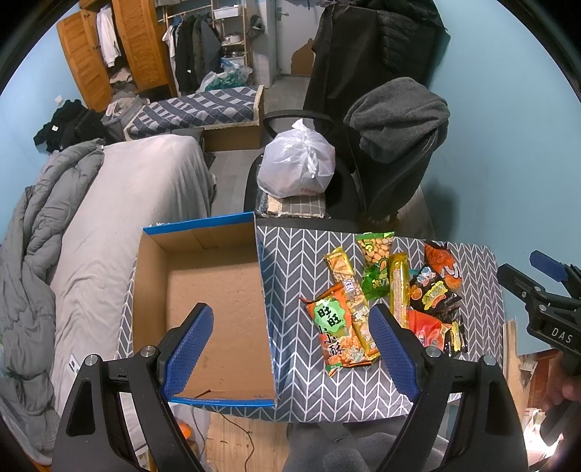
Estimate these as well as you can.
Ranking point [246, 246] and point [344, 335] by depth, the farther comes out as point [246, 246].
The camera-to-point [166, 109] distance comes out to 133.8 centimeters.
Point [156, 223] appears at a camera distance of 78.9 centimeters.
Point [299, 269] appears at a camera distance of 44.0 centimeters.
